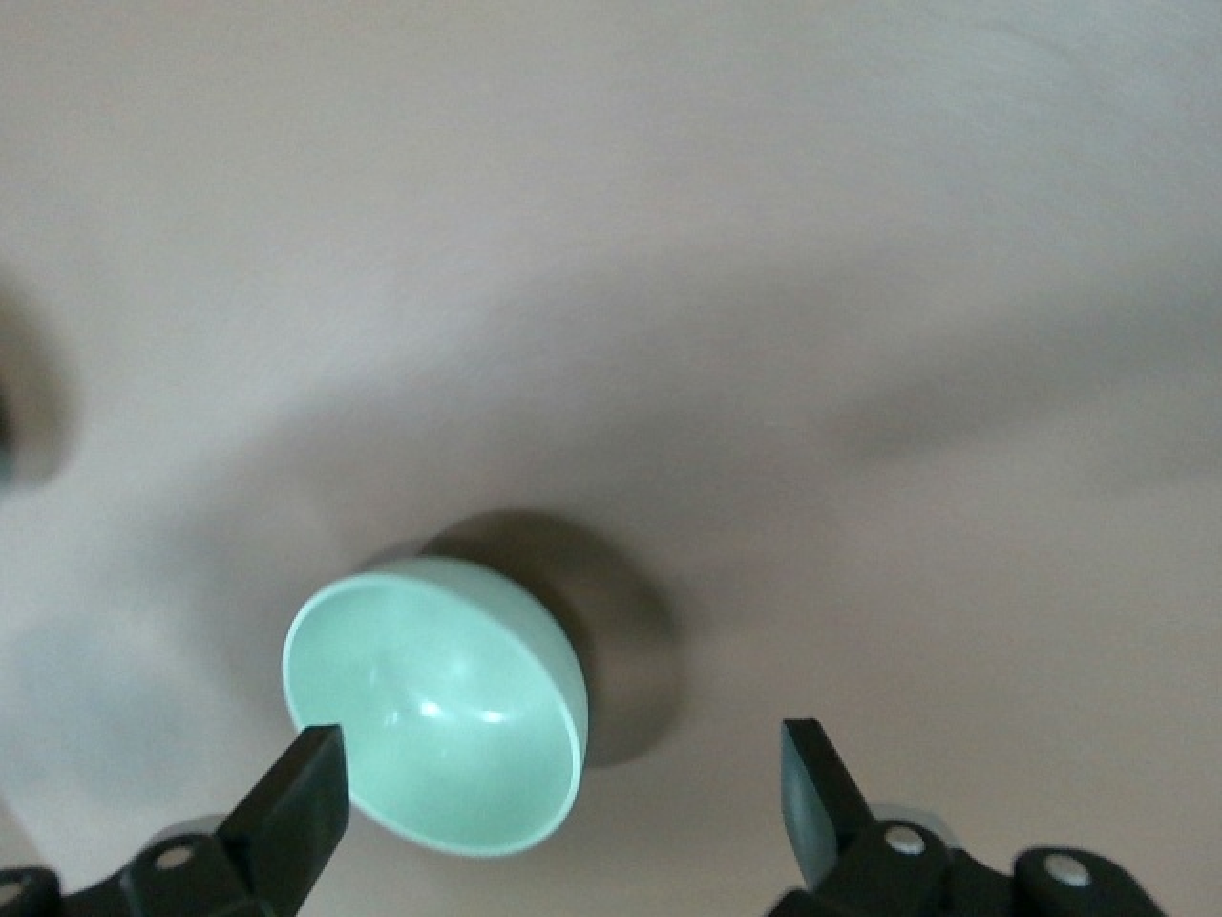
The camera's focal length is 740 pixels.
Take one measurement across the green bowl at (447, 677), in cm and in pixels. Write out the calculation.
Real size ≈ 12.6 cm
Opposite edges: (353, 576), (547, 836)
Size in the image = √((547 - 353)² + (836 - 576)²) = 324 px
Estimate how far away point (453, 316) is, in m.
0.289
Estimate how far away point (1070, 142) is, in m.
0.209
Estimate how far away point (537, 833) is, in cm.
28.7
